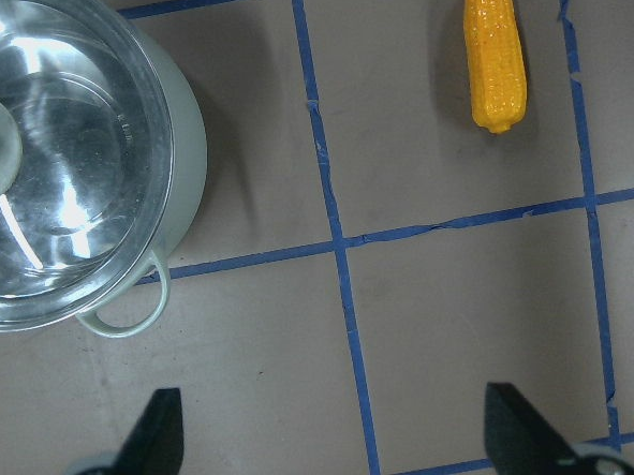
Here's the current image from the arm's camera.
[request] Before grasping the pot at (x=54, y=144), what lateral and vertical alignment move is needed in meters?
[reply] The offset is 0.211 m left and 0.096 m up.
[request] I need to line up with the corn. How far sideways in meters?
[reply] Probably 0.152 m right.
[request] How far must the end effector move forward until its tips are level with the corn in meters?
[reply] 0.262 m along the approach axis.
[request] How far ahead of your fingertips is the pot, counting only the way the gripper faces in meters?
[reply] 0.262 m.
[request] by how far is the corn above or below the gripper axis in the wrist cam image
(in meters)
[reply] Estimate: 0.171 m up.
